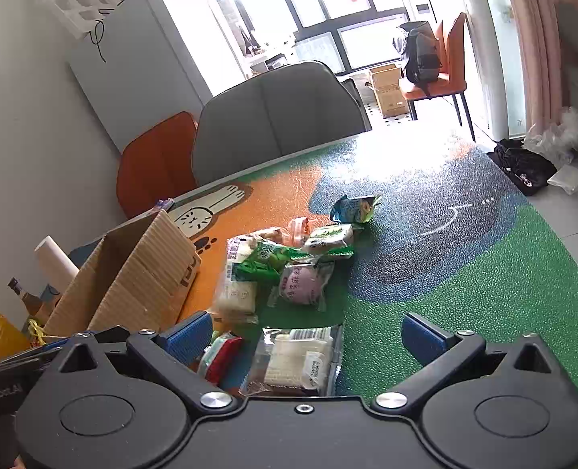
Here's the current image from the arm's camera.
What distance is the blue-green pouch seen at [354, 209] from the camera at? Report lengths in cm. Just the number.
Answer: 34.8
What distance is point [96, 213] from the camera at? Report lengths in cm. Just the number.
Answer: 103.9
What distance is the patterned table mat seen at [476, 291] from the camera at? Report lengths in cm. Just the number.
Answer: 22.1
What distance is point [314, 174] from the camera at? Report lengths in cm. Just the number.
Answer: 50.0
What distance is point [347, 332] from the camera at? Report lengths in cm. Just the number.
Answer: 25.1
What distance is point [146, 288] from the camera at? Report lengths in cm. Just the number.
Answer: 30.7
